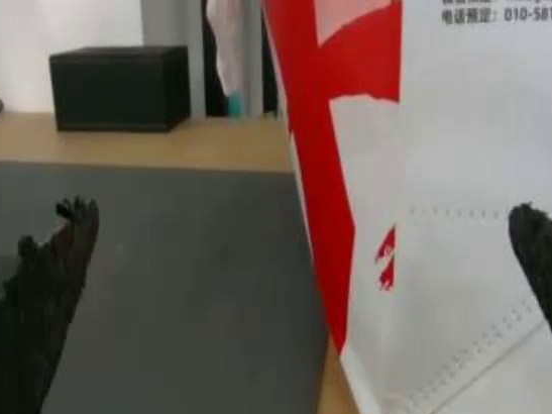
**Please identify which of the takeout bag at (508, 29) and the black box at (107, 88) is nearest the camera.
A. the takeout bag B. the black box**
A

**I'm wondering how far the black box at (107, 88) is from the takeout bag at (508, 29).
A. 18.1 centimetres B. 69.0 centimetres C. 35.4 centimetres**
B

